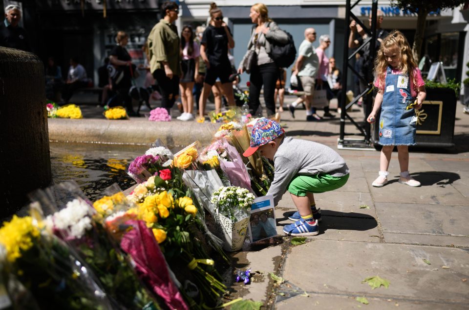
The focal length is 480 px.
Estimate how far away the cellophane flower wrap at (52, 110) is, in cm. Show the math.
Opposite edges: (52, 101), (52, 118)
True span ≈ 26.5 cm
Span in the image = 118 - 101 = 17 px
Depth = focal length × true span / span in the image = 480 × 26.5 / 17 = 748.2 cm
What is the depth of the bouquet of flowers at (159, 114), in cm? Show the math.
Opposite edges: (148, 117), (171, 117)
True span ≈ 34.1 cm
Span in the image = 171 - 148 = 23 px
Depth = focal length × true span / span in the image = 480 × 34.1 / 23 = 711.7 cm
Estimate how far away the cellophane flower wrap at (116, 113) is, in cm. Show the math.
Opposite edges: (103, 113), (126, 112)
True span ≈ 36.6 cm
Span in the image = √((126 - 103)² + (113 - 112)²) = 23 px
Depth = focal length × true span / span in the image = 480 × 36.6 / 23 = 763.8 cm
